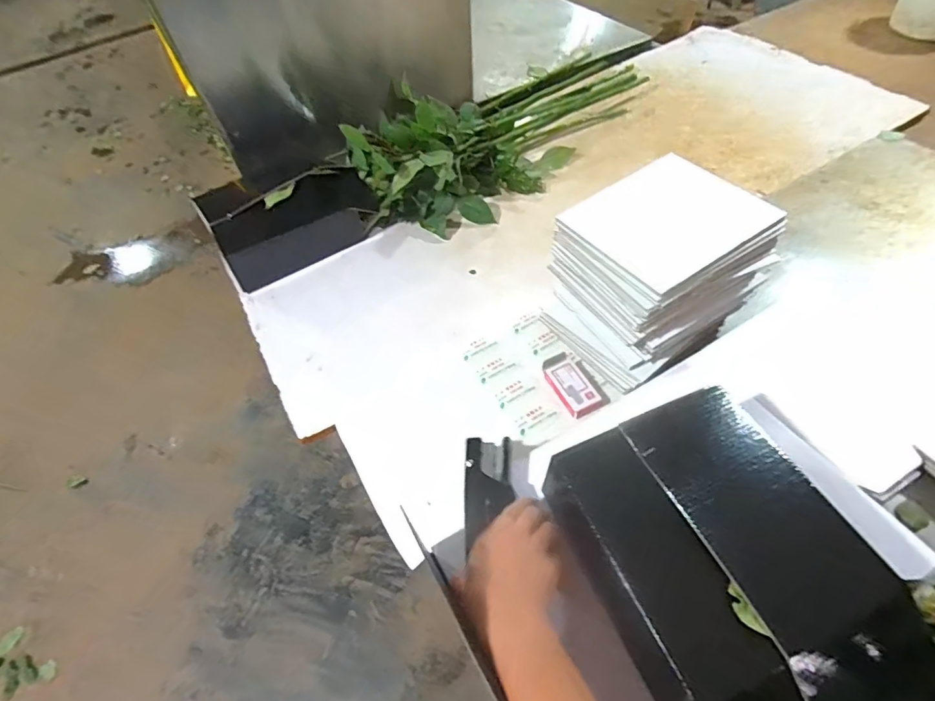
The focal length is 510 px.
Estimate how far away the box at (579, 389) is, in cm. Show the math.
Edges: (551, 357), (592, 412)
True size ≈ 8.3 cm
Size in pixels = sqrt((592 - 551)^2 + (412 - 357)^2) = 69 px
Depth = focal length * true size / size in pixels = 510 * 8.3 / 69 = 61.3 cm
